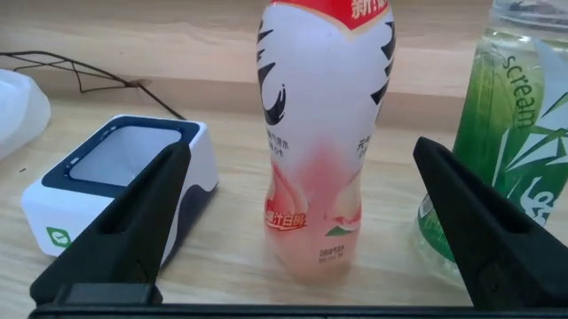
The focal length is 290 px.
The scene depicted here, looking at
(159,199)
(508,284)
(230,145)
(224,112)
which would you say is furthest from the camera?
(224,112)

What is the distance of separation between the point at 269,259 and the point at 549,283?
176 mm

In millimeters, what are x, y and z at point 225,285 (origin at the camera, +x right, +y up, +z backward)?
(-40, -89, -201)

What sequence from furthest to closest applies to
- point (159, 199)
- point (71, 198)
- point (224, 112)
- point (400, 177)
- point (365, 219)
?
point (224, 112), point (400, 177), point (365, 219), point (71, 198), point (159, 199)

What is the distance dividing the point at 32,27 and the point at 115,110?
0.32 m

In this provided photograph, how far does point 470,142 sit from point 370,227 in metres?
0.10

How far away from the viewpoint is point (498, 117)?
153 millimetres

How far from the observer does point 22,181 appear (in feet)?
0.98

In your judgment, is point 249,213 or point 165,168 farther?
point 249,213

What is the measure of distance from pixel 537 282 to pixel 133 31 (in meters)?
0.63

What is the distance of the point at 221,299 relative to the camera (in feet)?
0.63

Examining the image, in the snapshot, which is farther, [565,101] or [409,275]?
[409,275]

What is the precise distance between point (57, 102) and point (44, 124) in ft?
0.38

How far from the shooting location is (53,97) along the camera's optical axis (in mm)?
491

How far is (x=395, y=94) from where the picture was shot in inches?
18.37

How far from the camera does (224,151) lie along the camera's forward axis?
34.4 centimetres

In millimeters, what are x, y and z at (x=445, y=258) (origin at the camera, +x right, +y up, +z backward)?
(112, -69, -199)

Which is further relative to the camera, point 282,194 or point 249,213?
point 249,213

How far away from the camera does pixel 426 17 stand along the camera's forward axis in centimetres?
40.5

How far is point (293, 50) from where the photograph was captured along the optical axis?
0.12 m

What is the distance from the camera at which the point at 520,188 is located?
0.517 feet

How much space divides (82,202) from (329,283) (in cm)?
17.4

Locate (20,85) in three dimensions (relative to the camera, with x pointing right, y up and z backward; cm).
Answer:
(-32.4, 9.0, -35.6)
